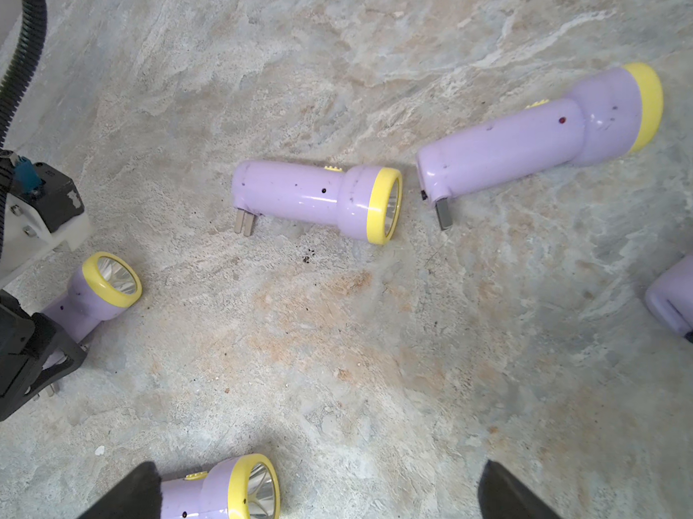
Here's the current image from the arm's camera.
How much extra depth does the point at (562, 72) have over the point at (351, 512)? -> Approximately 0.066 metres
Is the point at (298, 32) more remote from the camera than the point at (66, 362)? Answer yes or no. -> Yes
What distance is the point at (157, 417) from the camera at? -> Approximately 0.239 metres
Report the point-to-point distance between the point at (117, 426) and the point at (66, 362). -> Approximately 0.066 metres
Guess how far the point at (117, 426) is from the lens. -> Approximately 0.244 metres
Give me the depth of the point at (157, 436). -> Approximately 0.235 metres
